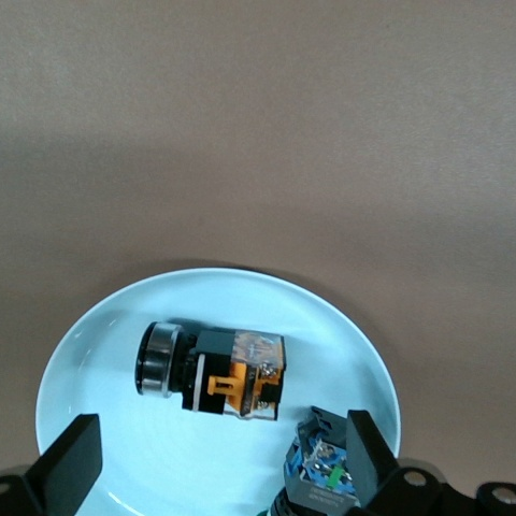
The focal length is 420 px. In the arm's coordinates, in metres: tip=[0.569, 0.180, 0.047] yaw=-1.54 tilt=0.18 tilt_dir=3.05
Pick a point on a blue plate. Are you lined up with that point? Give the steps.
Blue plate: pixel (174, 461)
Spot straight below the gripper: (230, 395)
Error right in the picture ≈ -0.036 m
Error up in the picture ≈ -0.065 m
Picture right, in the arm's axes = (cos(yaw), sin(yaw)) = (cos(-1.54), sin(-1.54)) = (0.031, -1.000)
Picture up, in the arm's axes = (-sin(yaw), cos(yaw)) = (1.000, 0.031)
Move = error right * picture right + error up * picture up = -0.036 * (0.031, -1.000) + (-0.065) * (1.000, 0.031) = (-0.066, 0.034) m
Goal = tip + move = (0.569, 0.180) + (-0.066, 0.034) = (0.503, 0.214) m
Length of the move = sqrt((-0.066)^2 + 0.034^2) = 0.074 m
Lined up (within 0.02 m)? 0.074 >= 0.02, so no
